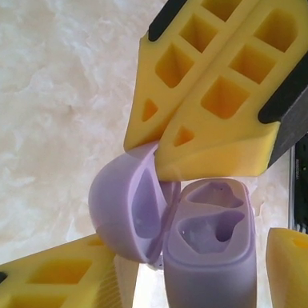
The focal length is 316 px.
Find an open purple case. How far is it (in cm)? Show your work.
Position in the image: (208, 240)
Edge pixels: (96, 229), (253, 229)
Size in the image = 253 - 96 = 157 px
Real size ≈ 3.5 cm
Depth = focal length × real size / size in the image = 316 × 3.5 / 157 = 7.0 cm
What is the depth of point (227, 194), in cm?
9.1
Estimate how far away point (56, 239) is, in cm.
27.2
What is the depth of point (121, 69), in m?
0.394
